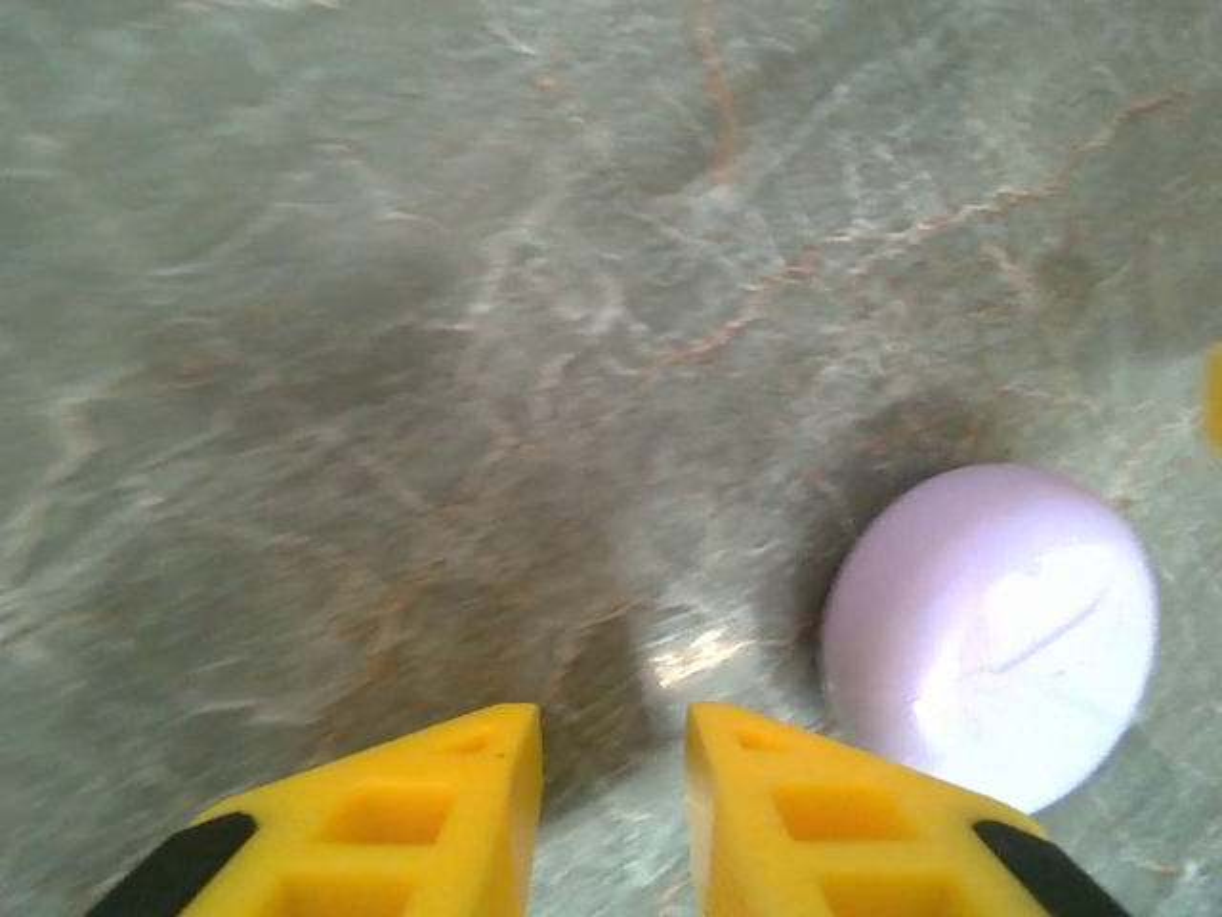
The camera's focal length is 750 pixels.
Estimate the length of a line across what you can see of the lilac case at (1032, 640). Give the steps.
True size ≈ 4.4 cm
Endpoints: (843, 567), (1146, 685)
Size in the image = √((1146 - 843)² + (685 - 567)²) = 325 px
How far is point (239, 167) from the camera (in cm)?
7.5
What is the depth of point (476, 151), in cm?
8.3
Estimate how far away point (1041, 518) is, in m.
0.094
